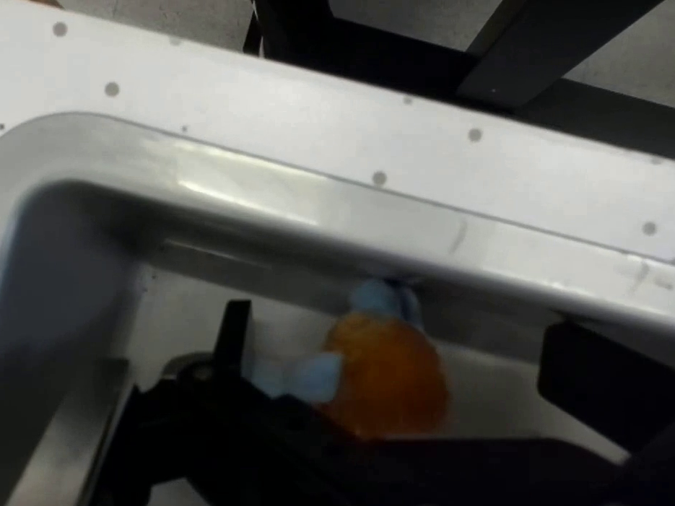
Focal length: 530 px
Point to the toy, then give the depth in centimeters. (390, 379), 14.7 centimetres
